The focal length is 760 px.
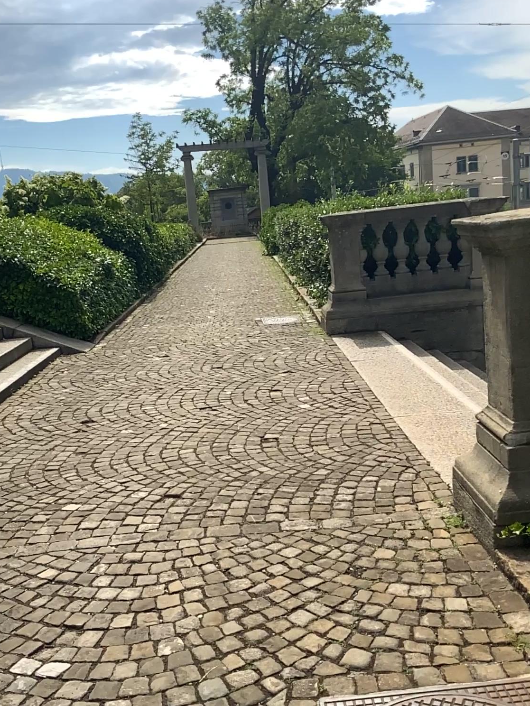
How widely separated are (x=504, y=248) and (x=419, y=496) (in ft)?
4.77

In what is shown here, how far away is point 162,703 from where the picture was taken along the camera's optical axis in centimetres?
240

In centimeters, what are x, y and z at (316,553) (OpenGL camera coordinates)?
(23, -90, -338)

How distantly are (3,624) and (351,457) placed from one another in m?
2.28

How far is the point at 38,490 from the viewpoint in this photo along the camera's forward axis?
15.1 feet

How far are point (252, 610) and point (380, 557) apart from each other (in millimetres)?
675

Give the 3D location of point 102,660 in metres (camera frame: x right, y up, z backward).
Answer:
(-0.58, -1.10, -2.67)

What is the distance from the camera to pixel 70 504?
168 inches

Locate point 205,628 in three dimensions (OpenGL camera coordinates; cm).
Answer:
(-22, -104, -283)

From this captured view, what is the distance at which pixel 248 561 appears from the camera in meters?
3.35

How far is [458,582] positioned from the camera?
303 cm

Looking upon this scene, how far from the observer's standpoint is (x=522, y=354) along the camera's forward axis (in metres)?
3.22

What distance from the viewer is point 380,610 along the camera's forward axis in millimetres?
2864

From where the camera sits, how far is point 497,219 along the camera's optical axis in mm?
3135

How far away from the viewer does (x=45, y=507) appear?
4.26m
